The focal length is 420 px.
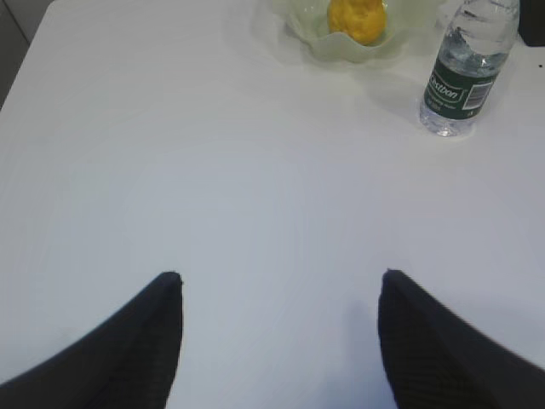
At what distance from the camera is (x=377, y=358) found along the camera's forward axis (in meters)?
0.312

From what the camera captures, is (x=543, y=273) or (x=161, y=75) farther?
(x=161, y=75)

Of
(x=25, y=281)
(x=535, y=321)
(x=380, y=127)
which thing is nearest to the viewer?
(x=535, y=321)

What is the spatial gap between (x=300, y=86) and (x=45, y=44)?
1.103 ft

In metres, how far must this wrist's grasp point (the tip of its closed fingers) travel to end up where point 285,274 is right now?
0.234

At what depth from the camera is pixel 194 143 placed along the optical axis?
1.446 ft

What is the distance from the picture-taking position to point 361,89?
48.5 centimetres

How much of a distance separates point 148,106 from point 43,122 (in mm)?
114

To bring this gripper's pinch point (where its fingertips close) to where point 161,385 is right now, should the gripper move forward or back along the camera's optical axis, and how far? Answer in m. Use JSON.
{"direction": "back", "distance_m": 0.019}

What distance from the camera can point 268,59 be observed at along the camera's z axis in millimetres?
520

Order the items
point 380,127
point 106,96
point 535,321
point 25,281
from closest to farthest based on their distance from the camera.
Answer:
point 535,321
point 25,281
point 380,127
point 106,96

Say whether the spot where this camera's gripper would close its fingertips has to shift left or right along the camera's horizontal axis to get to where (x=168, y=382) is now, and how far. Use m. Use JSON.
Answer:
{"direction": "left", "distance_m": 0.029}

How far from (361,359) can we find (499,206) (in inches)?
7.69

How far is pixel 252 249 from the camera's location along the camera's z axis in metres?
0.366

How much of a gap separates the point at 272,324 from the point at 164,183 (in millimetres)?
174

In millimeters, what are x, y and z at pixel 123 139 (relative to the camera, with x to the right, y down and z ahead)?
(-159, -55, 446)

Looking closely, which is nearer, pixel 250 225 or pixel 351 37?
pixel 250 225

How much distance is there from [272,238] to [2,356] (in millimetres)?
227

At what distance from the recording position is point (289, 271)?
0.353m

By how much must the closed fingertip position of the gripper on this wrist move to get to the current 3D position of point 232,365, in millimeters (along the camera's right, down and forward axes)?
(-32, 97, 190)

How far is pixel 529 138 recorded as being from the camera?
17.20 inches

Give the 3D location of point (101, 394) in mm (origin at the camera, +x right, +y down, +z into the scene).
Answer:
(-28, 33, 68)

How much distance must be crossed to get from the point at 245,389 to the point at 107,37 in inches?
18.37

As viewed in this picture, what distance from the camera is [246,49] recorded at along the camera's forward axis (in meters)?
0.533

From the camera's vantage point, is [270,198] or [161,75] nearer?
[270,198]

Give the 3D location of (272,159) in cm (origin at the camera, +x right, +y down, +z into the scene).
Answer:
(-0.1, -3.2, 42.6)

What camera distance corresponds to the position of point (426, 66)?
50.5 centimetres
